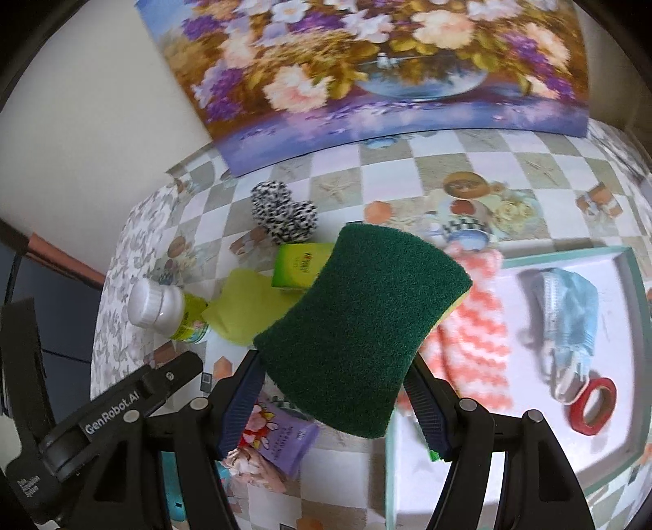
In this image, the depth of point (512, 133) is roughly 22.3 cm.
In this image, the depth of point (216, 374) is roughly 25.9 cm.
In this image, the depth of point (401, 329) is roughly 9.9 cm.
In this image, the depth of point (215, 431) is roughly 6.4 cm.
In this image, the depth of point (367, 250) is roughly 11.8 cm.
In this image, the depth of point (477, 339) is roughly 15.2 cm.
